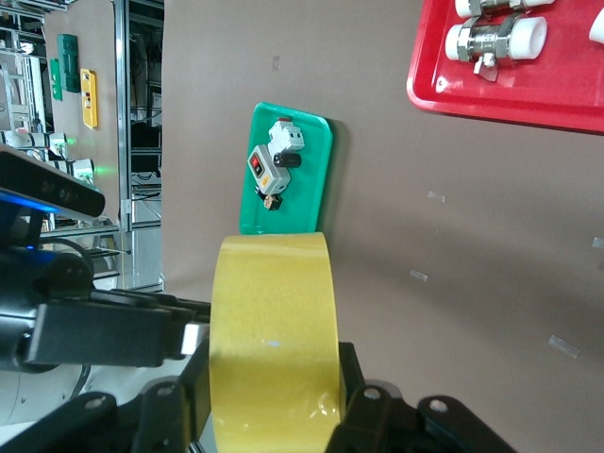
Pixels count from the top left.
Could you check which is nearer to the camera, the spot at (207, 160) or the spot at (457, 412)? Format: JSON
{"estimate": "spot at (457, 412)"}

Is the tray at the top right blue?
No, it's red.

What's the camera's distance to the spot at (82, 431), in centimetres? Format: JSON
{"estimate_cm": 9.9}

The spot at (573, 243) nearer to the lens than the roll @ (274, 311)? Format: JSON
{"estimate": false}

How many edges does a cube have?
A cube has 12 edges.

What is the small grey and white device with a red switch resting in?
A green tray.

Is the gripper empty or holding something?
The gripper is holding a roll of yellow tape.

